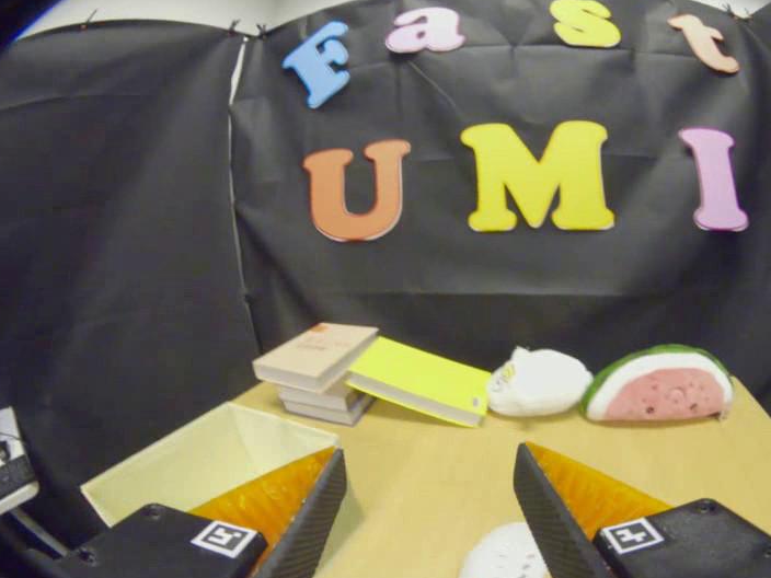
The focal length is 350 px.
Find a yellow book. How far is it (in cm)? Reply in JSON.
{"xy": [403, 374], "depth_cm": 64.0}
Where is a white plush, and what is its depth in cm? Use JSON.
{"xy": [539, 385], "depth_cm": 58.9}
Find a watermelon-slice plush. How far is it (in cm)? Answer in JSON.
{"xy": [662, 385], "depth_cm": 49.8}
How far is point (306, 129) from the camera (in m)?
0.906
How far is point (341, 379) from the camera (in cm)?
62.2
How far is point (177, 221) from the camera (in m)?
0.825
